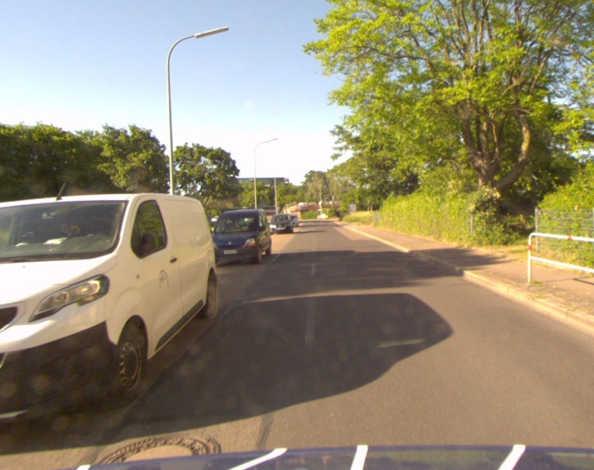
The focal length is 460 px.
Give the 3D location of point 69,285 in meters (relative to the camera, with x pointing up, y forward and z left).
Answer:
(-0.39, 3.98, 1.75)

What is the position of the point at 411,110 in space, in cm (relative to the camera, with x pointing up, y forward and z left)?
(419, 1514, -398)

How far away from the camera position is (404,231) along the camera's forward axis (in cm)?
2839

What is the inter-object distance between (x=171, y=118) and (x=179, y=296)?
14.5 meters

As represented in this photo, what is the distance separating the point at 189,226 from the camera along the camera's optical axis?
6.94 metres

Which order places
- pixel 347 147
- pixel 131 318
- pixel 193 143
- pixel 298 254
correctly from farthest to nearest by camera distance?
pixel 193 143 → pixel 347 147 → pixel 298 254 → pixel 131 318

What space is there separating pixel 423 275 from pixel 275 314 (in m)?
5.19

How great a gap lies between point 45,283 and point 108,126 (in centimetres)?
5516

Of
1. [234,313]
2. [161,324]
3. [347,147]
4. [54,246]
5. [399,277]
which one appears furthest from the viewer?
[347,147]

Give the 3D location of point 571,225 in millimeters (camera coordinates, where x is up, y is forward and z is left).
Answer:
(210, 9461, -6095)

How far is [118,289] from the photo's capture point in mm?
4227

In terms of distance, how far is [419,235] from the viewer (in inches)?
959

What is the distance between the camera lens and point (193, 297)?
6.45m

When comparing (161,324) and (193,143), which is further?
(193,143)

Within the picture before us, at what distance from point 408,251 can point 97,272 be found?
1479 cm

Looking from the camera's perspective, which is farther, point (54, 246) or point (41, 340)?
point (54, 246)

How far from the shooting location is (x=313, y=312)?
7810 millimetres

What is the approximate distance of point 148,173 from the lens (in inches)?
2074

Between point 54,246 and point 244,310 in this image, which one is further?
point 244,310

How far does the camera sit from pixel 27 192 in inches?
1735

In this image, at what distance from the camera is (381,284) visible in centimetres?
1023

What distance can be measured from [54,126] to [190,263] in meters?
62.0

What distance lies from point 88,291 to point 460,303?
20.5 feet
